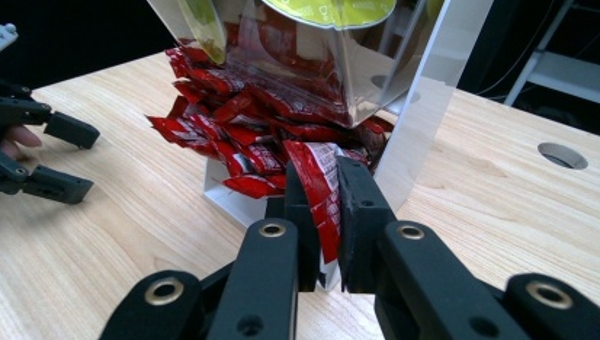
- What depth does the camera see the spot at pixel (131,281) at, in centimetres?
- 21.2 centimetres
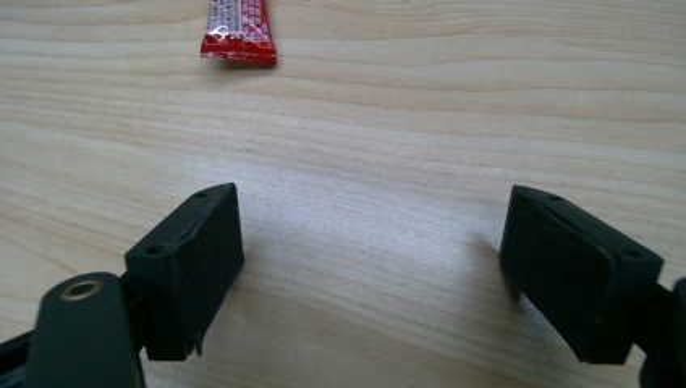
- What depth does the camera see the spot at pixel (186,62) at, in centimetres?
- 13.9 centimetres
